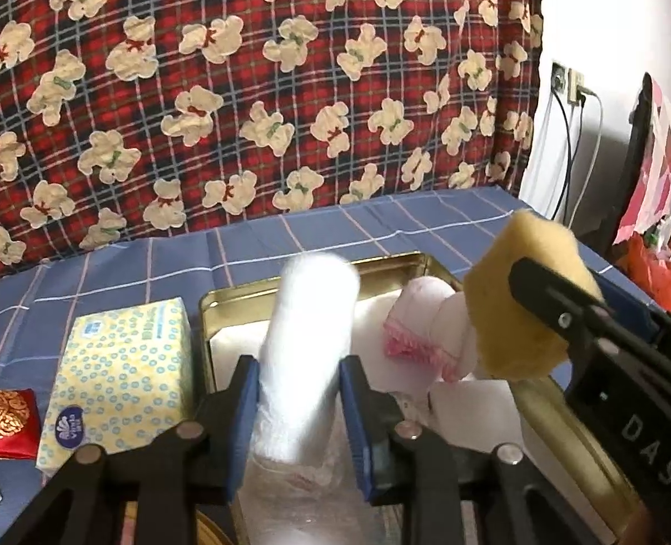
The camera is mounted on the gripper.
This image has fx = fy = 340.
**How far does the surface at <152, 234> lie from the point of view of this shot?**
Around 40.4cm.

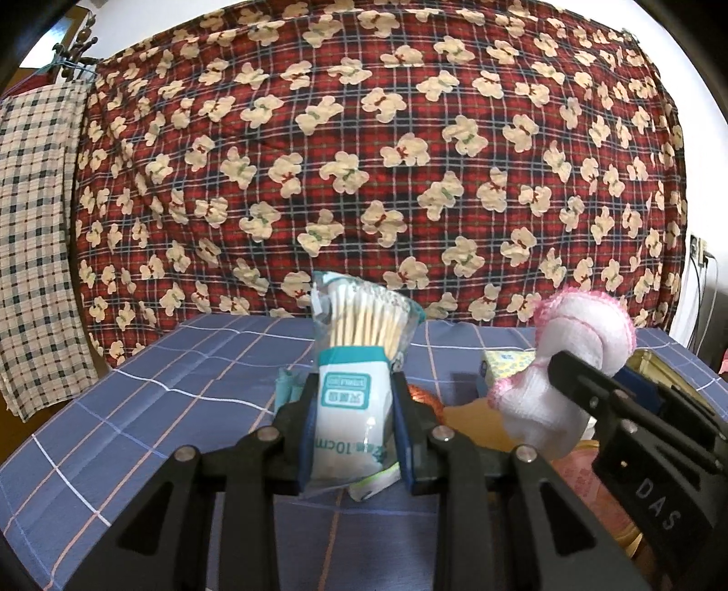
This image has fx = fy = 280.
**How far does the surface at <334, 355> lie from the point of view of this shot?**
Around 10.7cm.

